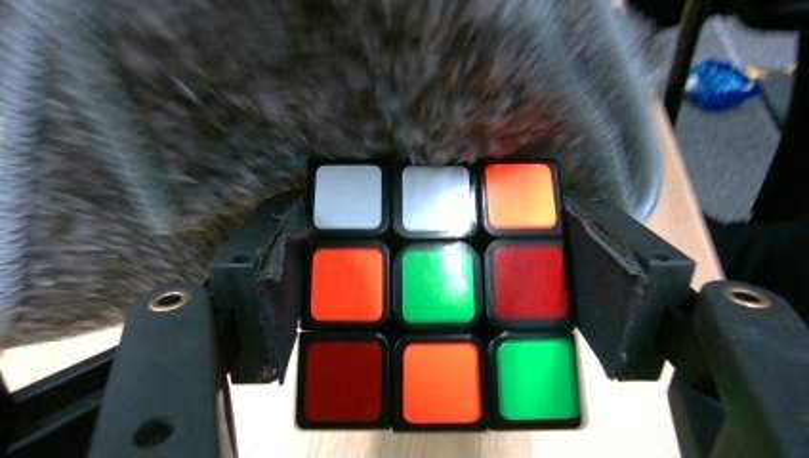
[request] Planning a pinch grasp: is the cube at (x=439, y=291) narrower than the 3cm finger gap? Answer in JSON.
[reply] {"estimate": true}
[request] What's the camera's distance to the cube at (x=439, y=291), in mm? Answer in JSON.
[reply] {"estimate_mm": 94}
